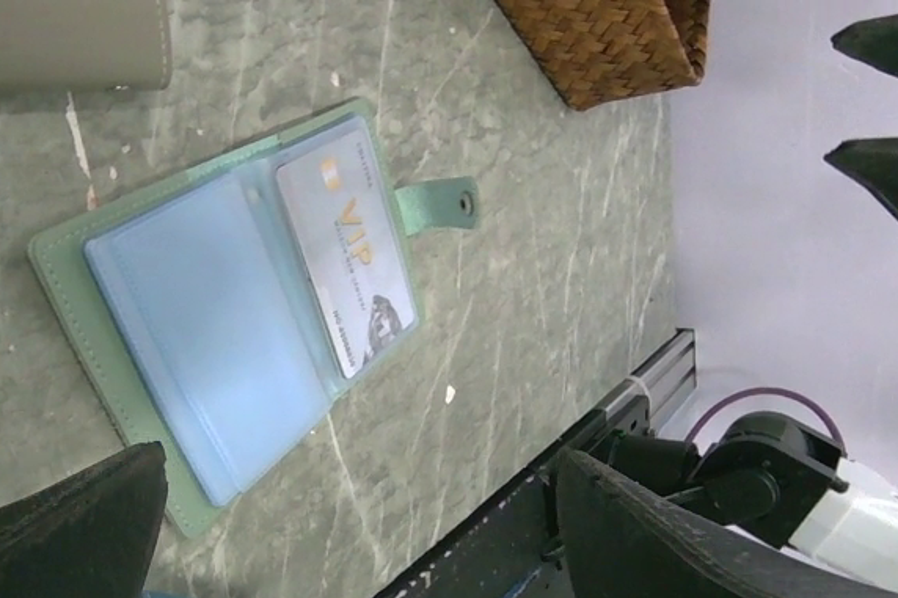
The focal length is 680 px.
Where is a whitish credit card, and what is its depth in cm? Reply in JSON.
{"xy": [330, 181], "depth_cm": 25.7}
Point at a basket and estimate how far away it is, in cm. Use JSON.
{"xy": [616, 47], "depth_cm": 38.0}
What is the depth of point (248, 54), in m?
0.236
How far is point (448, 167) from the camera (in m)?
0.340
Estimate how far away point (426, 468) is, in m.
0.341
